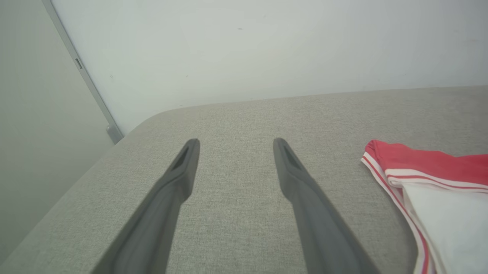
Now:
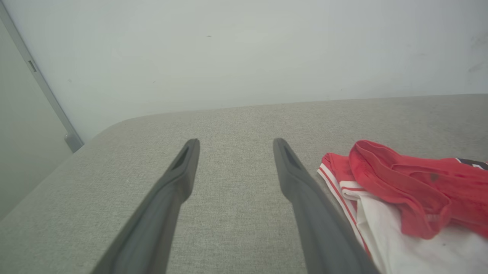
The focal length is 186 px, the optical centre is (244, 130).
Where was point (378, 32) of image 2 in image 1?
[421, 17]
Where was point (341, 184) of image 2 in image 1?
[387, 172]
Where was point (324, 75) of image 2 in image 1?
[360, 65]
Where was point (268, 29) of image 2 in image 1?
[301, 19]
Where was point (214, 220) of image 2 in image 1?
[256, 203]
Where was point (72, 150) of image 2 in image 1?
[113, 142]
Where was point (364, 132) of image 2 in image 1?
[409, 122]
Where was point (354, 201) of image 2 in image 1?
[400, 189]
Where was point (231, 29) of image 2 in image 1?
[263, 20]
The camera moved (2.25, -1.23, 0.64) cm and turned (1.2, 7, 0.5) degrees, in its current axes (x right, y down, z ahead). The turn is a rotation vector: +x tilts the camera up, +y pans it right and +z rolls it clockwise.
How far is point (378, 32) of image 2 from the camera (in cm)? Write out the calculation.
In image 1: (421, 17)
Lens distortion: too large to triangulate
Depth by eye ~ 52.3 cm
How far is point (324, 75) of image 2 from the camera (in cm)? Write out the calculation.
In image 1: (360, 65)
Lens distortion: small
Without the rotation = (360, 65) rotated by (-1.2, -7, -0.5) degrees = (329, 72)
Disparity in x = 329 - 324 = 5 px, too small to triangulate
Depth by eye ~ 59.3 cm
